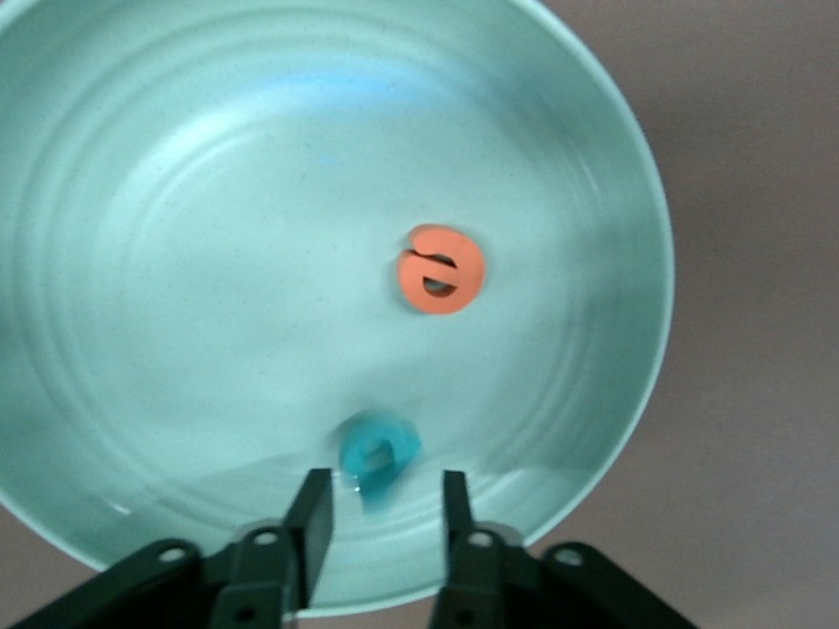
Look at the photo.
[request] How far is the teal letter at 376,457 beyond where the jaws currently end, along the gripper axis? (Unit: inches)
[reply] 0.3 in.
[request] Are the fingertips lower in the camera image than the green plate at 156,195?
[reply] Yes.
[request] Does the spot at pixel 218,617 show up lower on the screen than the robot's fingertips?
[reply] Yes.
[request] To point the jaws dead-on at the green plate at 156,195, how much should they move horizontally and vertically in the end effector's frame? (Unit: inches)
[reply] Left by 2.4 in, then up by 3.7 in.
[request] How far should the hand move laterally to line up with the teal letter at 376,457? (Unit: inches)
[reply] Left by 0.2 in.
